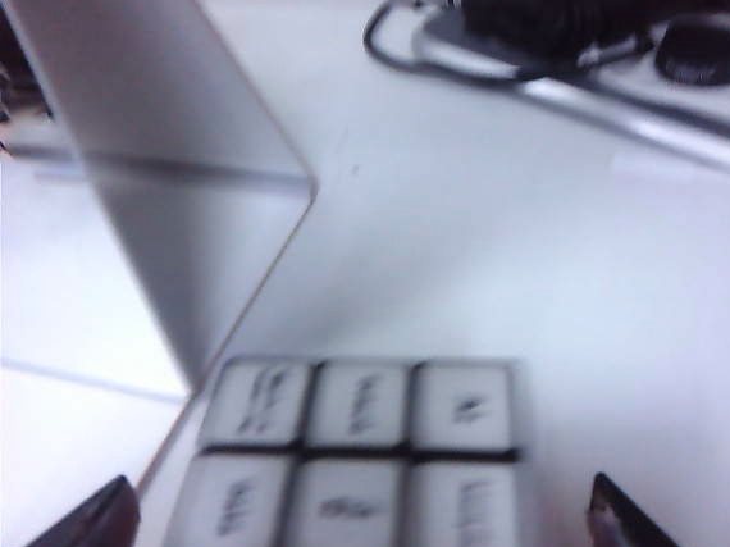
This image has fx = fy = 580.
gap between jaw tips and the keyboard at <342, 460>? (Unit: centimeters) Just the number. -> 0.5
